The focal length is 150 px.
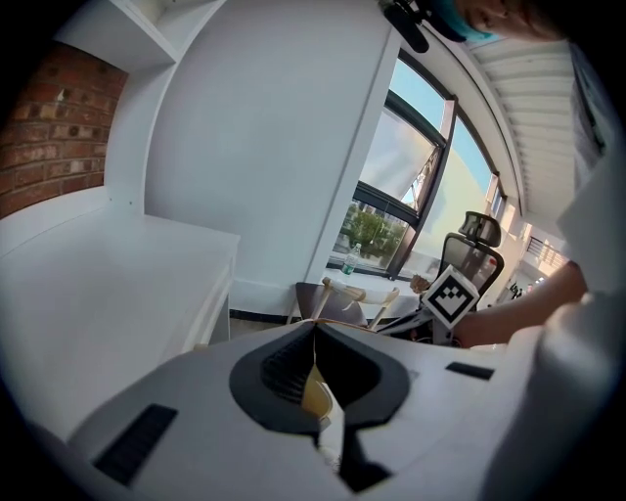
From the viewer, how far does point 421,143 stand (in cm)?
107.5

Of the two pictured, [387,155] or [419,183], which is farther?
[419,183]

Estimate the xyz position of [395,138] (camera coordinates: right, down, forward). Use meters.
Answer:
(0.739, -0.994, 1.042)

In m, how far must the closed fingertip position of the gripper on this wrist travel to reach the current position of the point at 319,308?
0.469

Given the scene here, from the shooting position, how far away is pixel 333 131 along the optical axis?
2.059 ft

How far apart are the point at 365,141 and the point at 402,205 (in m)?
0.713

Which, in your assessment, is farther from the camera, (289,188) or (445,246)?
(445,246)

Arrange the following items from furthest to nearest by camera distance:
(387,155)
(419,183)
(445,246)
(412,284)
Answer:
(412,284), (419,183), (387,155), (445,246)

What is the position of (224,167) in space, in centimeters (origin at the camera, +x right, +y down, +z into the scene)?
(-42.7, -39.1, 59.6)

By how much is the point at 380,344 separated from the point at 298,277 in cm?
85.9

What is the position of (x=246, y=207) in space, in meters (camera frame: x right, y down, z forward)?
(-0.335, -0.207, 0.696)

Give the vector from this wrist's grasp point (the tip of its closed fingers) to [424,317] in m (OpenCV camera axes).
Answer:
(0.177, 0.061, 0.087)

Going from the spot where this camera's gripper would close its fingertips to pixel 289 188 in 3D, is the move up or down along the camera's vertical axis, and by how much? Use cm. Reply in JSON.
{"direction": "up", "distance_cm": 35.6}

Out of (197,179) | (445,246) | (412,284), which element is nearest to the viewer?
(197,179)

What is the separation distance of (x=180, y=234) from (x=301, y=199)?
0.556 m

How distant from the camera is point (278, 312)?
38.00 inches

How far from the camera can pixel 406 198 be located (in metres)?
1.325

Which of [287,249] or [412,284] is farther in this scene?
[412,284]

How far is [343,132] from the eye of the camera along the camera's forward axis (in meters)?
0.636

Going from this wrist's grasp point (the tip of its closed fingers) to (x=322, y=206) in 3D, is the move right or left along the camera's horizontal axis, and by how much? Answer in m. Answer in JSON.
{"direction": "right", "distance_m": 0.040}

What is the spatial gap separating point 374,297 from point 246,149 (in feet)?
2.764

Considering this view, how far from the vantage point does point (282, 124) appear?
57.2 centimetres

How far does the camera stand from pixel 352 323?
2.241 feet

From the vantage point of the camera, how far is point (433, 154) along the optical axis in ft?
3.539

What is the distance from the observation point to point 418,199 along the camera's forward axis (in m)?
1.260

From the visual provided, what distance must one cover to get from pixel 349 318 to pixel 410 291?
1065 mm

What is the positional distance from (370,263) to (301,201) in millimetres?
1062
